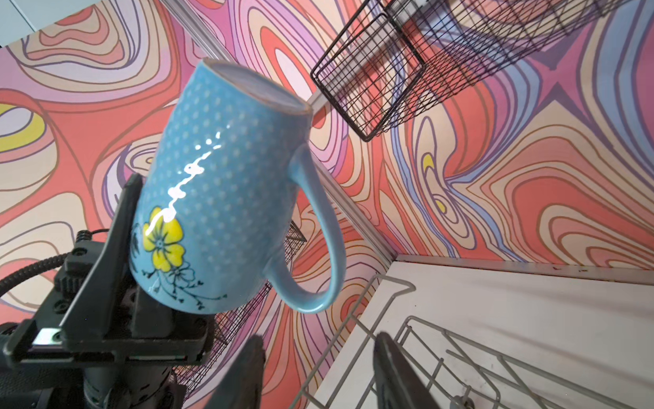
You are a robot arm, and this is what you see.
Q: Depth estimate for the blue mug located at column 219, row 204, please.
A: 3.9 in
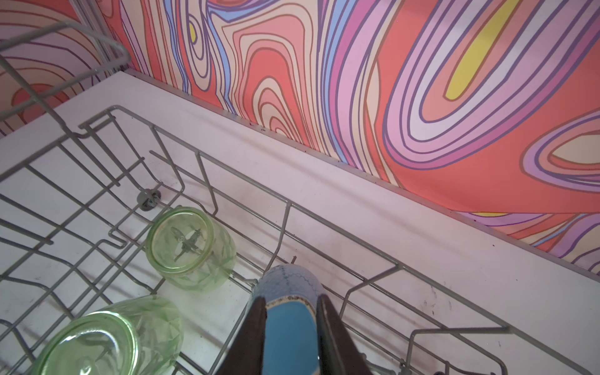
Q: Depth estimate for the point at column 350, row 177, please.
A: 17.5 in
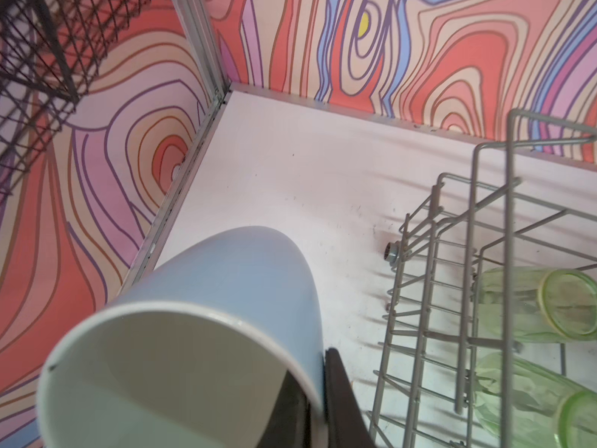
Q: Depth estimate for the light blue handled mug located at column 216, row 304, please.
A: 2.6 in
